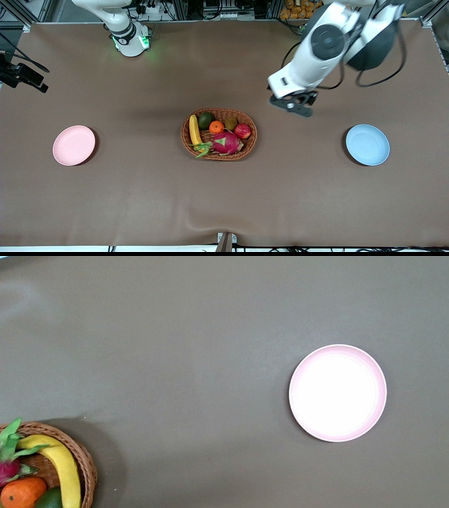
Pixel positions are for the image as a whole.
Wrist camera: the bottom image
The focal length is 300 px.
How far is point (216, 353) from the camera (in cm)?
62.5
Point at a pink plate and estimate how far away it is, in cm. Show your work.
Pixel: (338, 393)
Edges: (288, 393), (386, 393)
Size in the image = 386 - 288 = 98 px
True size ~ 19.8 cm
Depth = focal length * true size / size in the image = 300 * 19.8 / 98 = 60.6 cm
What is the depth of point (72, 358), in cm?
63.7
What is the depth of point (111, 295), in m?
0.623
